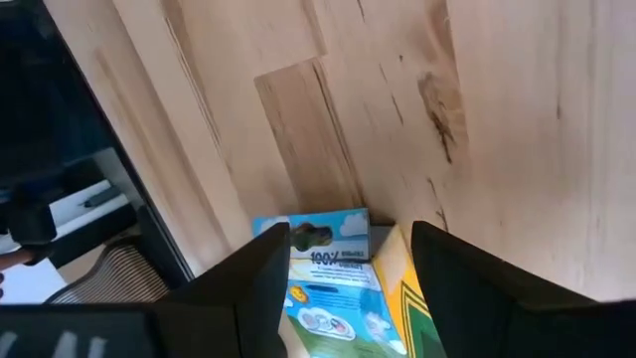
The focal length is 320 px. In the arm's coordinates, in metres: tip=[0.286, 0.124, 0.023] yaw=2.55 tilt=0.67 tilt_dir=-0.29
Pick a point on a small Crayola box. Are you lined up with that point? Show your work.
Small Crayola box: at (330, 234)
Where the gripper would land if lowered vertically: (394, 195)
Gap right in the image ≈ -0.014 m
Gap up in the image ≈ -0.012 m
Image right, in the arm's axes = (cos(yaw), sin(yaw)) = (cos(2.55), sin(2.55)) = (-0.830, 0.558)
Image up, in the arm's axes = (-sin(yaw), cos(yaw)) = (-0.558, -0.830)
Move = gap right * image right + gap up * image up = -0.014 * (-0.830, 0.558) + (-0.012) * (-0.558, -0.830) = (0.018, 0.002) m
New position = tip + move = (0.286, 0.124) + (0.018, 0.002) = (0.304, 0.126) m
Length of the move = sqrt(0.018^2 + 0.002^2) = 0.018 m
Lined up (within 0.02 m)? 0.018 < 0.02, so yes
